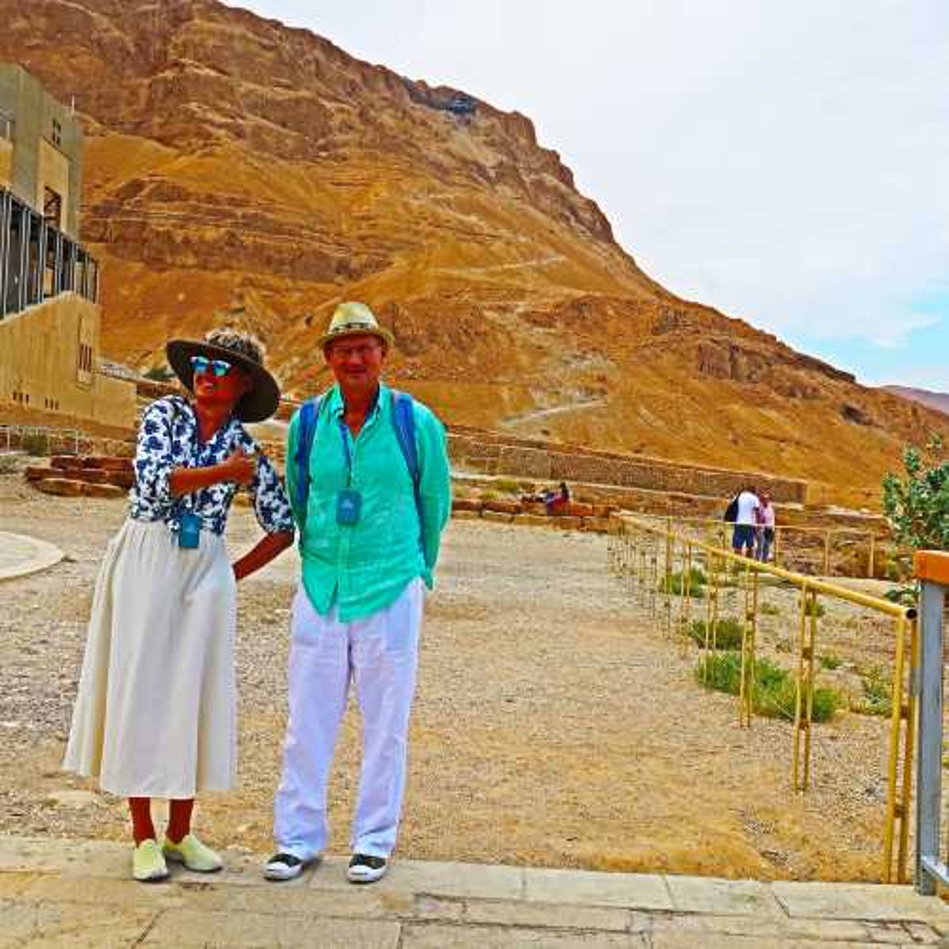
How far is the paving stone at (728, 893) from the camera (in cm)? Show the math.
Opposite edges: (669, 893), (775, 901)
Real span ~ 32.2 cm
Span in pixels = sqrt((775 - 669)**2 + (901 - 893)**2) = 106 px
Focal length ~ 1090 px
Distance from the camera = focal length * real span / span in pixels = 1090 * 32.2 / 106 = 331.1 cm
